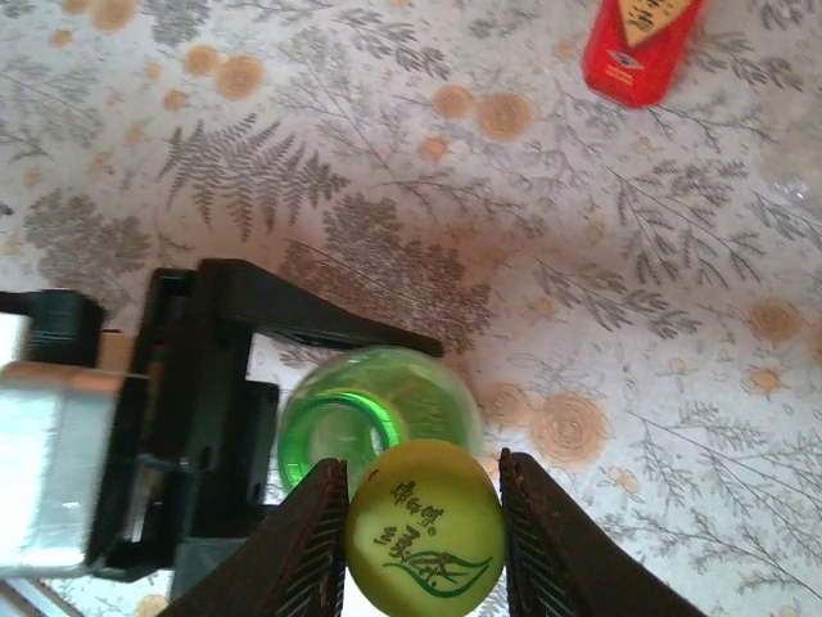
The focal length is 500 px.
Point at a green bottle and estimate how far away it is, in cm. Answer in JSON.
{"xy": [373, 399], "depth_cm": 14.4}
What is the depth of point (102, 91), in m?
0.418
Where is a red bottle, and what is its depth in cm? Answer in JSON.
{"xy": [635, 48], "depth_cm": 29.3}
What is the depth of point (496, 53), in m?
0.370
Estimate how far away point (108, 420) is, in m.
0.099
